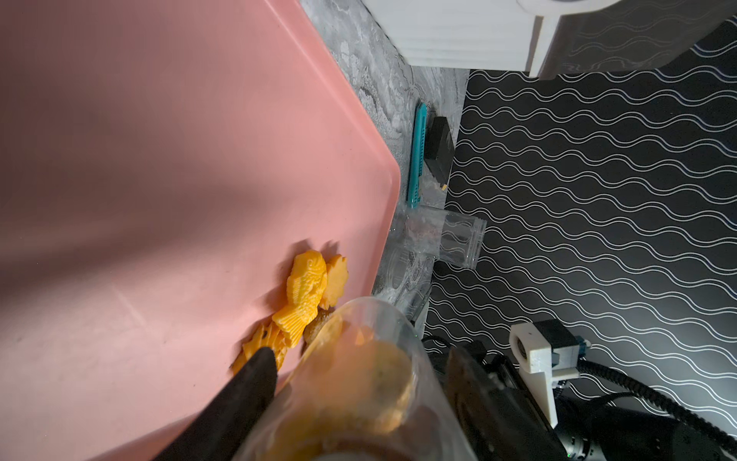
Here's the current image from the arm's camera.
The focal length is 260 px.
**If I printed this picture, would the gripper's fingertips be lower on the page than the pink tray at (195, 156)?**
yes

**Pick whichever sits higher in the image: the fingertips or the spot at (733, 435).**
the fingertips

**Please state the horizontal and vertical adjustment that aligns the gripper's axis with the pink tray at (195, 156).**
left by 2.9 in, up by 2.4 in

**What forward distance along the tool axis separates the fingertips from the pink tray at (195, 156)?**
1.9 in

